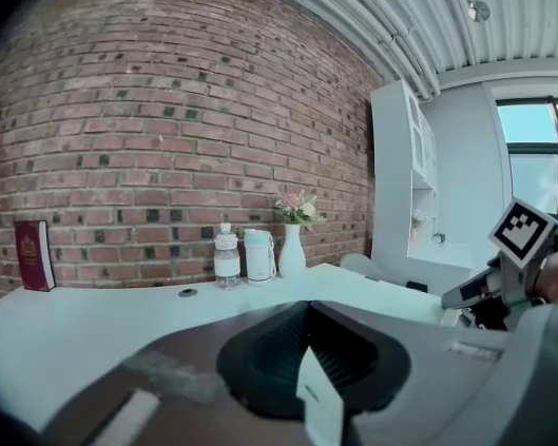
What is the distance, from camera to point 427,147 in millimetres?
934

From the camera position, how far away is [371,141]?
37.54 inches

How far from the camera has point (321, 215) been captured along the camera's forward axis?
77.5 cm

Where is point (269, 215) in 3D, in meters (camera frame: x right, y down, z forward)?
(-0.039, -0.030, 0.644)

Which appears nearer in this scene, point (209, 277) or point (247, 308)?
point (247, 308)

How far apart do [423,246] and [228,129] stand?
146.5 cm

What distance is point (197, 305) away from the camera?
1.277ft

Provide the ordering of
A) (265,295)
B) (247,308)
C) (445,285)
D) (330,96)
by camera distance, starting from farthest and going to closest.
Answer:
(330,96) > (445,285) > (265,295) > (247,308)

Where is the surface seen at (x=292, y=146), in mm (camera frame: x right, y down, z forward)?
(54, -343, 662)

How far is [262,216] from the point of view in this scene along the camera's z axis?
631 millimetres

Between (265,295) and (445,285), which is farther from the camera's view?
(445,285)

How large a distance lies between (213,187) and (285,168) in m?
0.301

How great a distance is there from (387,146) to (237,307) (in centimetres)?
111.9

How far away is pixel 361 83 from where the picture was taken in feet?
2.857

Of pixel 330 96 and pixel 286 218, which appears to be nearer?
pixel 286 218

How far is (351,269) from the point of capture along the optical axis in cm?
70.1

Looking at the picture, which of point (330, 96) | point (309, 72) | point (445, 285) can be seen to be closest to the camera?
point (445, 285)

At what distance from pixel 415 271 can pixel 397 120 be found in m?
0.913

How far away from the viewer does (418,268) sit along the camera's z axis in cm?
64.9

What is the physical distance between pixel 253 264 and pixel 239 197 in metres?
0.246

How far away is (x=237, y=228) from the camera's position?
0.590 metres

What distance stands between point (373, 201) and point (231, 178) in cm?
95.8

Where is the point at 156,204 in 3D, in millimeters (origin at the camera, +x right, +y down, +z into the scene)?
(-393, -58, 456)
